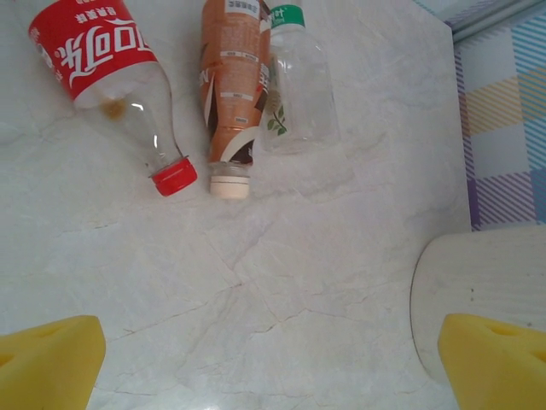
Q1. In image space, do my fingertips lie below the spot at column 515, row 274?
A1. yes

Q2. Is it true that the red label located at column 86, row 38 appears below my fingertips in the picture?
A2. no

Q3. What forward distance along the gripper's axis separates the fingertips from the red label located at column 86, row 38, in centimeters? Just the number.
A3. 14.5

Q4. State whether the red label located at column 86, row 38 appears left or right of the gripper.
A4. left

